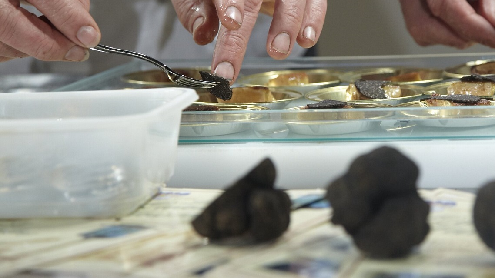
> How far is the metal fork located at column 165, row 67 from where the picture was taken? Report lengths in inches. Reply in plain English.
The metal fork located at column 165, row 67 is at a depth of 31.0 inches.
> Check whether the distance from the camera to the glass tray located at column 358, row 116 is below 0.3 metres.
No
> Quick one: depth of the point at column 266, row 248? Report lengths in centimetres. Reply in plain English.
In this image, the depth of the point at column 266, row 248 is roughly 54.0 centimetres.
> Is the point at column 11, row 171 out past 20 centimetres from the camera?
Yes
